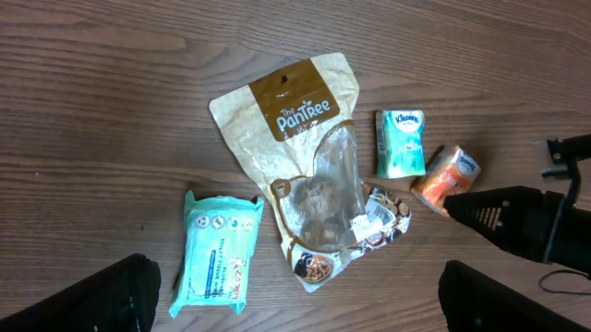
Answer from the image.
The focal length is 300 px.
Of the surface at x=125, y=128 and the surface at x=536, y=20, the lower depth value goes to the surface at x=125, y=128.
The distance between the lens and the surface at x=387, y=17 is 0.333 m.
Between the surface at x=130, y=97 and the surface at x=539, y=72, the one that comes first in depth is the surface at x=130, y=97.
